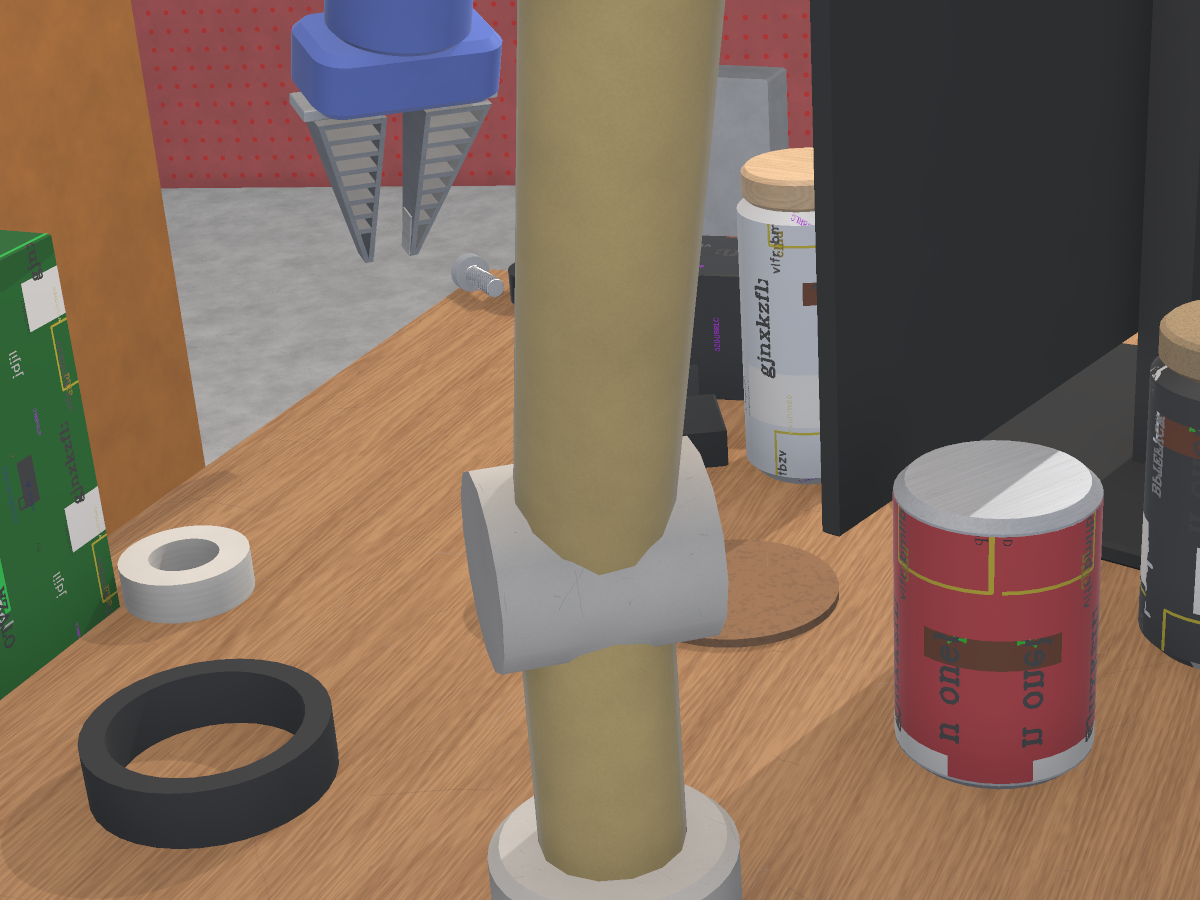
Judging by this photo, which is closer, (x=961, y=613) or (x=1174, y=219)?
(x=961, y=613)

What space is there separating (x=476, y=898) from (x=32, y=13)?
5.645 feet

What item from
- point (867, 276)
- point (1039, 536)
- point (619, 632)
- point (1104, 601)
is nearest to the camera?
point (619, 632)

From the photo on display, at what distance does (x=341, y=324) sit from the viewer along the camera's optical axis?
3.424 meters

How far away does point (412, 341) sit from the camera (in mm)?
1201

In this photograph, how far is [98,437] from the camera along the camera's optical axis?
2.386 meters

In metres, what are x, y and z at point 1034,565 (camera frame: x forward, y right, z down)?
(0.699, 0.150, 0.040)

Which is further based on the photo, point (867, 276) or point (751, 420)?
point (751, 420)

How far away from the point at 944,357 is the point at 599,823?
0.864 ft

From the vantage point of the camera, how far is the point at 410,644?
0.868 metres

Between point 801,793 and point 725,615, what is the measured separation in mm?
158

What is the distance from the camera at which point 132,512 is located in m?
2.462

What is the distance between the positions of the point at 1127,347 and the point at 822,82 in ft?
1.469

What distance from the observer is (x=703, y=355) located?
3.546 ft

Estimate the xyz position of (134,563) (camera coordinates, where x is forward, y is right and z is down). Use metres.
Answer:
(0.914, -0.209, 0.051)

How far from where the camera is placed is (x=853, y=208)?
28.67 inches

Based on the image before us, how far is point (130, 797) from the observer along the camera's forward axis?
2.417ft

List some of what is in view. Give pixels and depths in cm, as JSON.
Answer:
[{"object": "can", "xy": [996, 612], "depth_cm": 70.7}]
